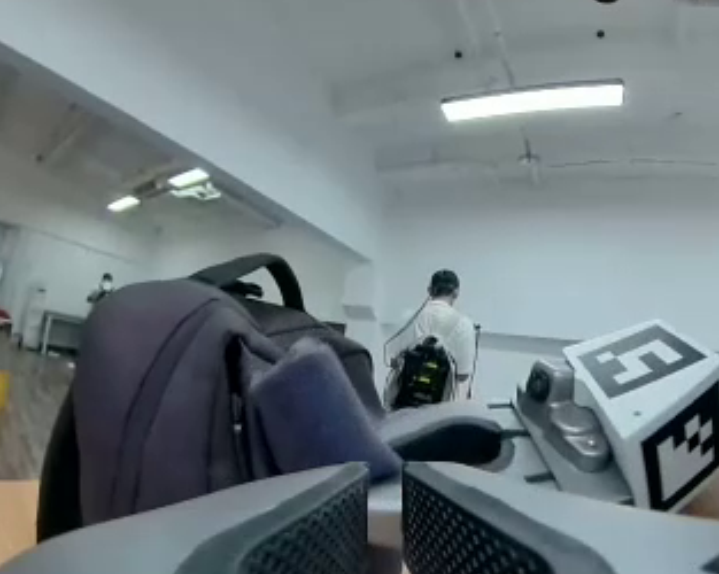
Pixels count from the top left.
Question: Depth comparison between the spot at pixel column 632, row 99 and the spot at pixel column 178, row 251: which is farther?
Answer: the spot at pixel column 178, row 251

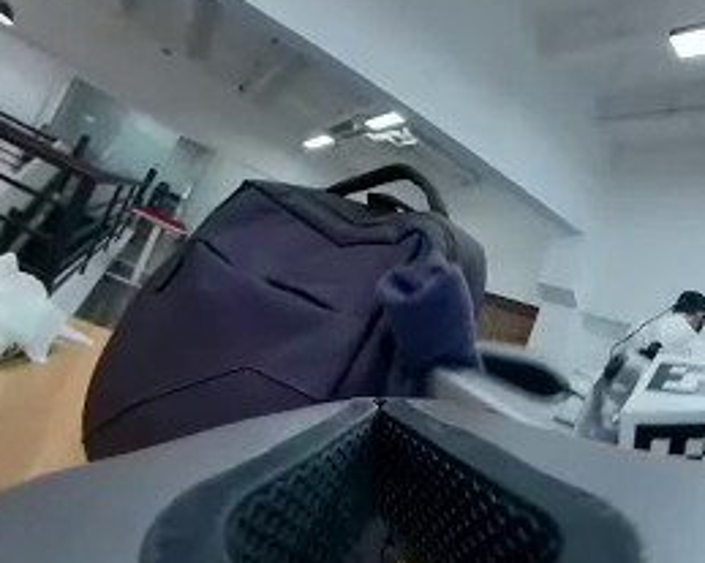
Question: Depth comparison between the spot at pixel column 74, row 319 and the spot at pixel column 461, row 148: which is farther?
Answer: the spot at pixel column 461, row 148

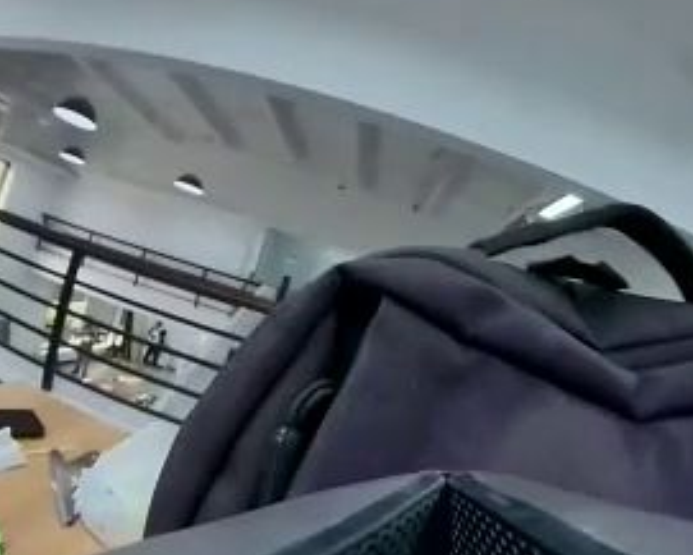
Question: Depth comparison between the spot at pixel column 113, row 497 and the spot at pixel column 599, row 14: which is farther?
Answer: the spot at pixel column 599, row 14

